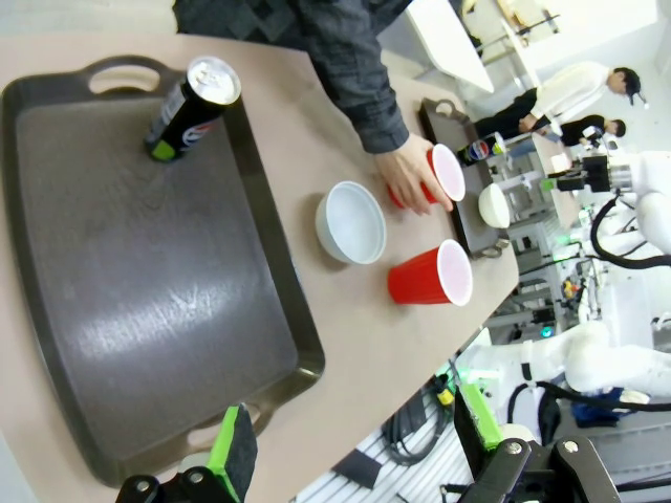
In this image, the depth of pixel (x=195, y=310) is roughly 38.3 cm.
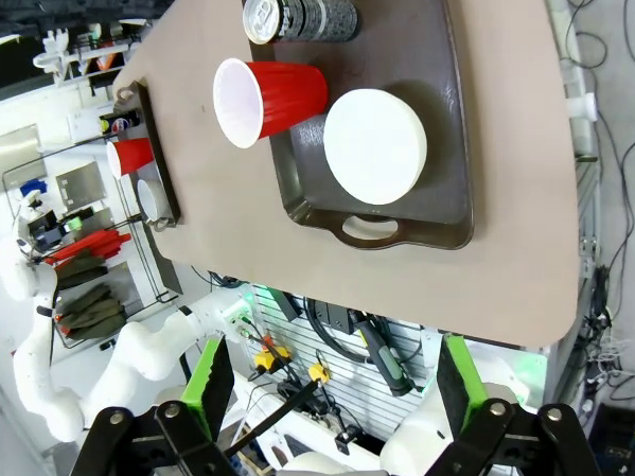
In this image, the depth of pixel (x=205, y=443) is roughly 8.3 cm.
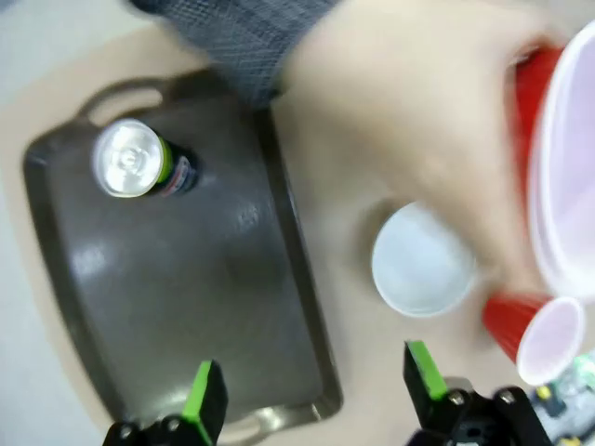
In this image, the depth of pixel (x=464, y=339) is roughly 37.9 cm.
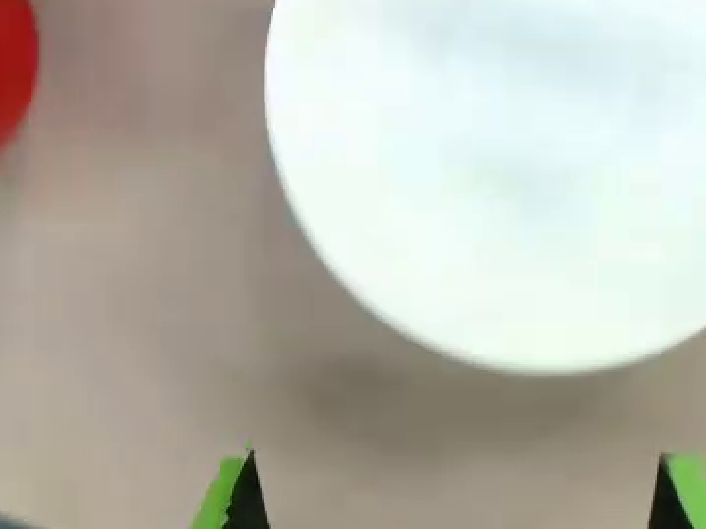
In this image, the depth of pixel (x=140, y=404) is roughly 22.4 cm.
